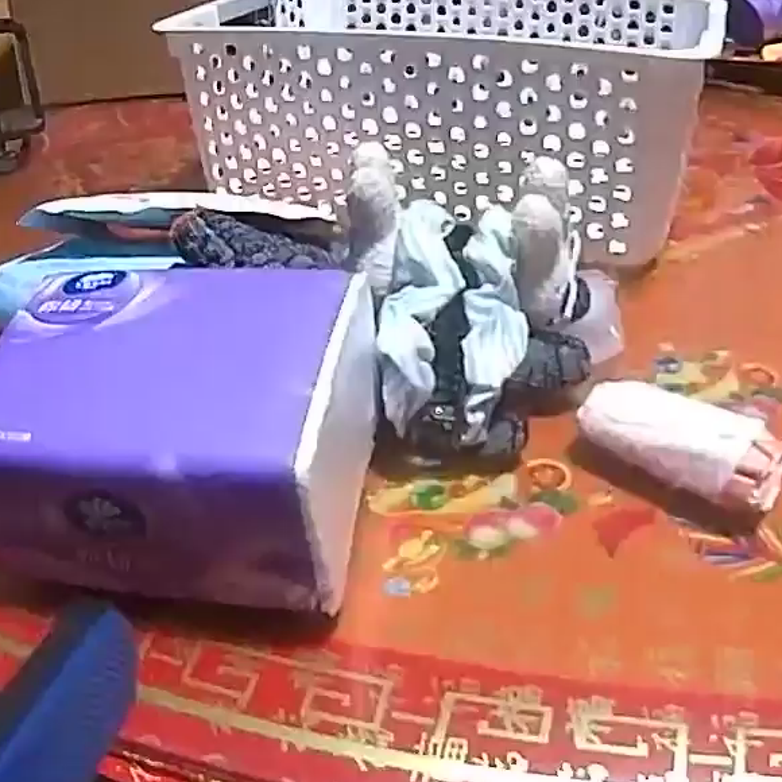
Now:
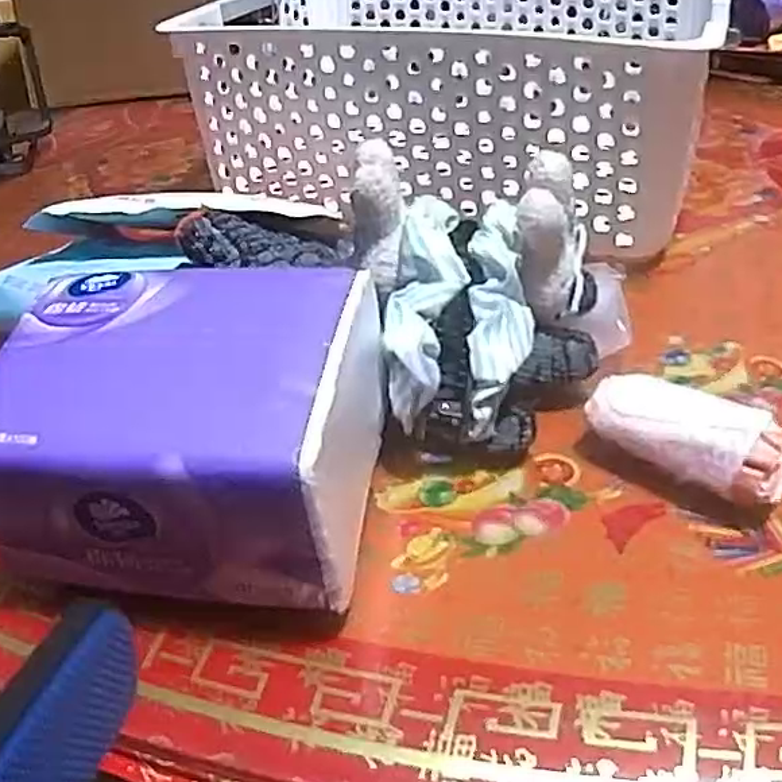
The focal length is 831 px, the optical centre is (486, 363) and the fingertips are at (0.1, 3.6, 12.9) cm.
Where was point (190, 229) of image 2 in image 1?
[185, 229]
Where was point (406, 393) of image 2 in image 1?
[400, 396]
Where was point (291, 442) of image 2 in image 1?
[287, 444]
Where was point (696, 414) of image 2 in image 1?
[687, 421]
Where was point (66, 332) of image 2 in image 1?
[61, 329]
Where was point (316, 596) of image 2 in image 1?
[307, 598]
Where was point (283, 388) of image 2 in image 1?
[279, 390]
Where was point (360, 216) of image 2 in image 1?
[355, 219]
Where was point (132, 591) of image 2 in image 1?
[123, 590]
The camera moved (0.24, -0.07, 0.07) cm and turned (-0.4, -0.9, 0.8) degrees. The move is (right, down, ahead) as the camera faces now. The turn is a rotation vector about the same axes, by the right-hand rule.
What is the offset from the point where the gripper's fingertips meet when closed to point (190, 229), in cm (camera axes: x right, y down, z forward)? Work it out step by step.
In image 1: (185, 229)
Lens distortion: too large to triangulate
Depth by eye: about 34.2 cm
Right of the camera: about -12.9 cm
Down from the camera: about -5.8 cm
Offset = (right, down, depth) - fingertips = (-12.9, -5.8, 34.2) - (0.1, 3.6, 12.9) = (-13.0, -9.4, 21.3) cm
Between the fingers? no
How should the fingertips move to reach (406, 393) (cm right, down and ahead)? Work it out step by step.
In image 1: (400, 396)
Lens distortion: small
Corrected for the turn = (400, 396) rotated by (0.4, 0.9, -0.8) degrees = (414, 391)
Parallax in x = 414 - 406 = 8 px, too small to triangulate
Depth by eye: about 28.2 cm
Right of the camera = (x - centre x) * depth / focal length = (406 - 486) * 28.2 / 831 = -2.7 cm
Down from the camera = (y - centre y) * depth / focal length = (393 - 363) * 28.2 / 831 = 1.0 cm
Offset = (right, down, depth) - fingertips = (-2.7, 1.0, 28.2) - (0.1, 3.6, 12.9) = (-2.8, -2.6, 15.3) cm
Between the fingers? no
